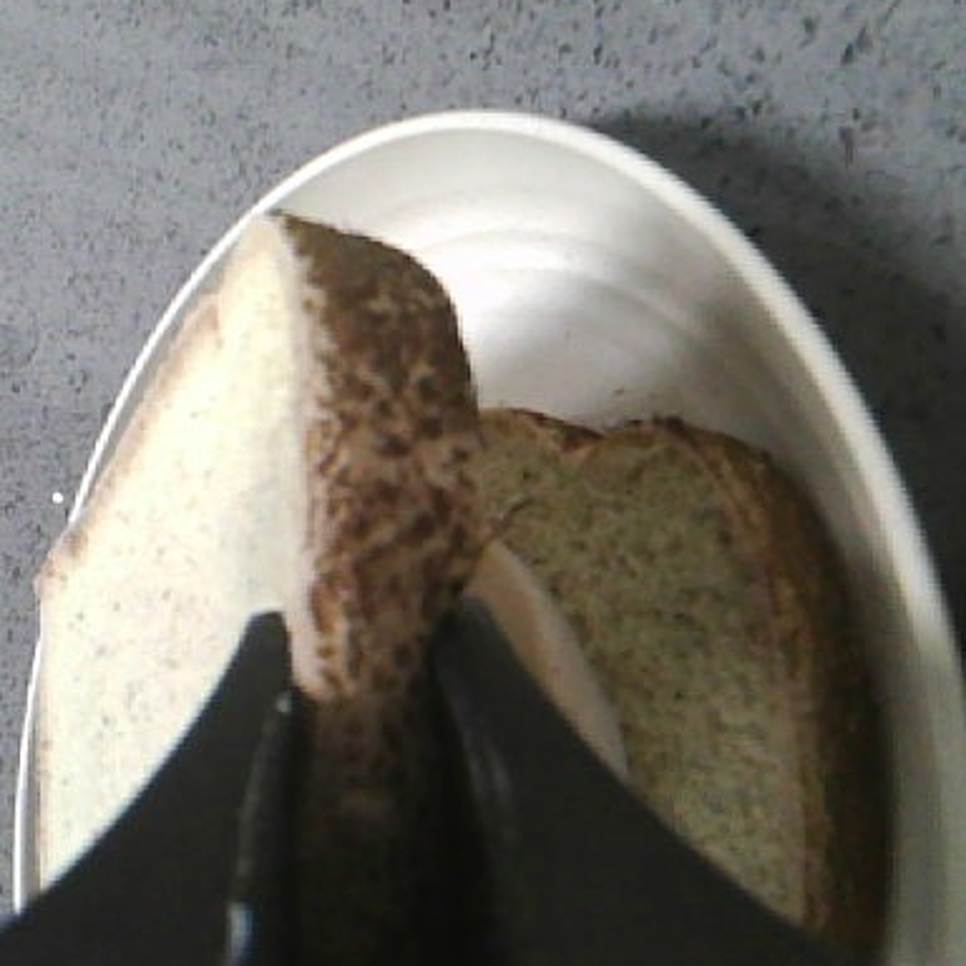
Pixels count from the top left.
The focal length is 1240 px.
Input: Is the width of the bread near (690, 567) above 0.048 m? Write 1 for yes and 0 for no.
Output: 0
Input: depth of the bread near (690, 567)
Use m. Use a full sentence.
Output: Looking through the camera, the bread near (690, 567) is about 0.137 m away.
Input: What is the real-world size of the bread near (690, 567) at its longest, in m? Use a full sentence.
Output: Based on the photo, the length of the bread near (690, 567) is estimated at 0.058 m.
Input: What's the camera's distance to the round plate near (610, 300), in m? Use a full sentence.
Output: The z-distance from the camera to the round plate near (610, 300) is 0.173 m.
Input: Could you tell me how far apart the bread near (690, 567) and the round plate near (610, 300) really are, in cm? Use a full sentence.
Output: In the real scene, the bread near (690, 567) and the round plate near (610, 300) are separated by 4.8 cm, point to point.
